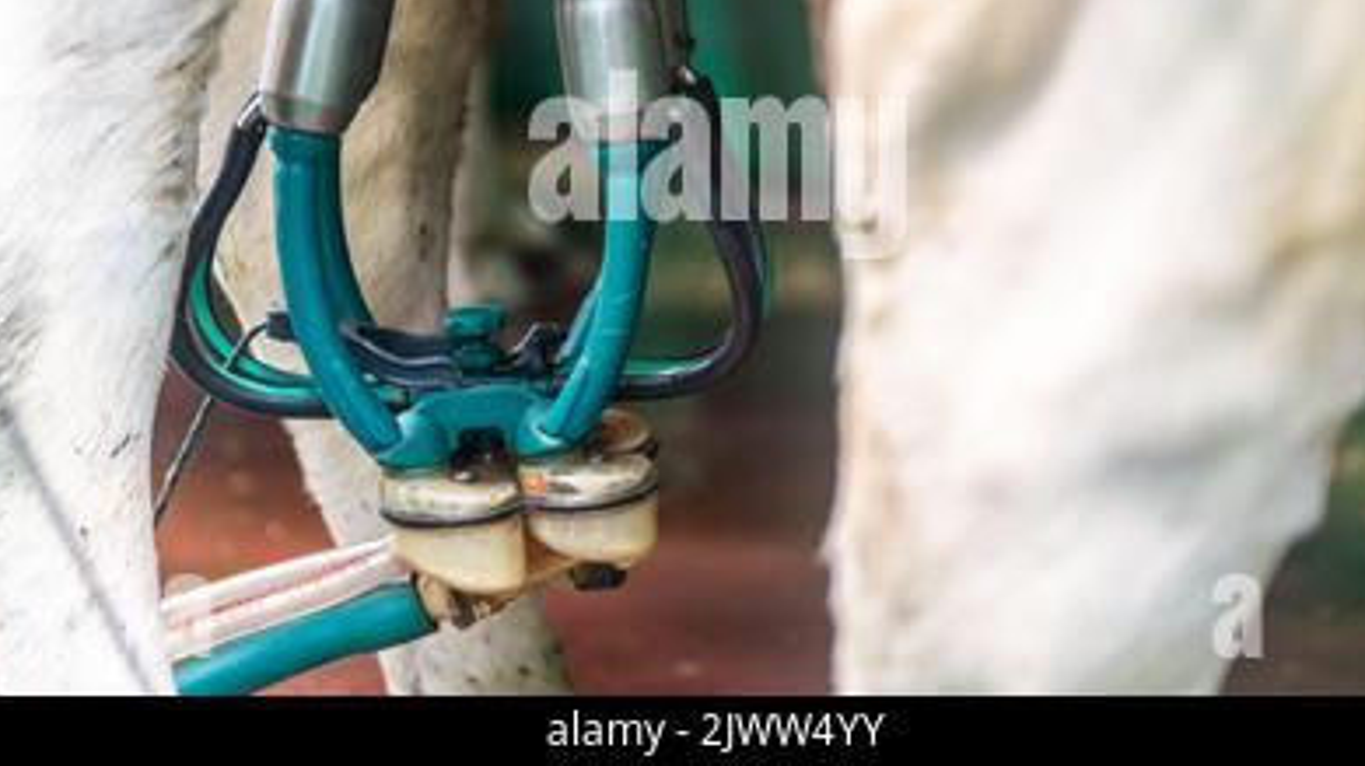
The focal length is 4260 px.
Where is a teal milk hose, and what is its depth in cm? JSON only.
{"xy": [320, 285], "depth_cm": 192.1}
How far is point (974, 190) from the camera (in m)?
1.517
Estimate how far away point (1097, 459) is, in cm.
150.7
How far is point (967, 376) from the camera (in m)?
1.515
